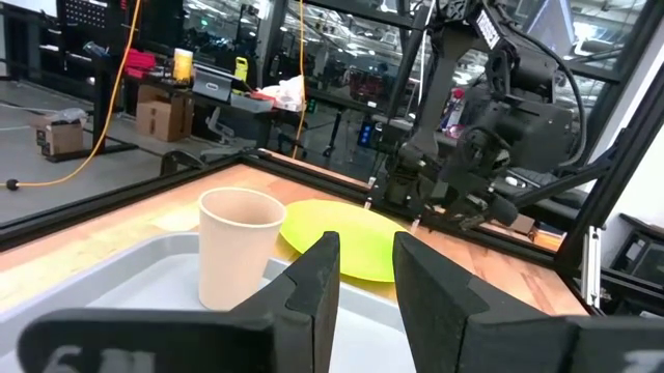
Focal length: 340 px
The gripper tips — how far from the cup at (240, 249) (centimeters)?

roughly 21.2 cm

